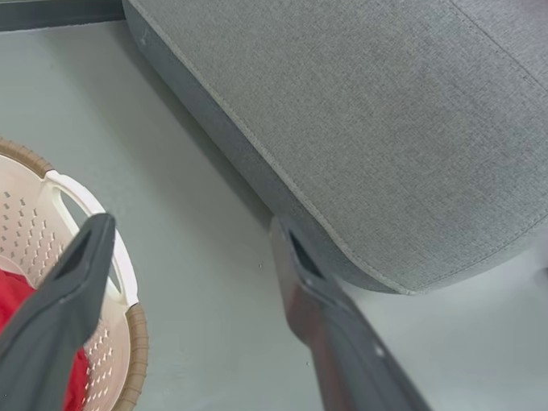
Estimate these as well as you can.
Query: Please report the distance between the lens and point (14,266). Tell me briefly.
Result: From the viewpoint of this photo, point (14,266) is 32.3 centimetres away.
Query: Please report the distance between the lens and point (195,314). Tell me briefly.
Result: From the viewpoint of this photo, point (195,314) is 42.9 centimetres away.
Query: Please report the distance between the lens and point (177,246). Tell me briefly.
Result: From the viewpoint of this photo, point (177,246) is 45.9 centimetres away.
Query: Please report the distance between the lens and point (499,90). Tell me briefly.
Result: From the viewpoint of this photo, point (499,90) is 33.4 centimetres away.
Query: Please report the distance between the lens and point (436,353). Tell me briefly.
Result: From the viewpoint of this photo, point (436,353) is 61.3 centimetres away.
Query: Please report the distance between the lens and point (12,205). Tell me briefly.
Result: From the viewpoint of this photo, point (12,205) is 27.3 centimetres away.
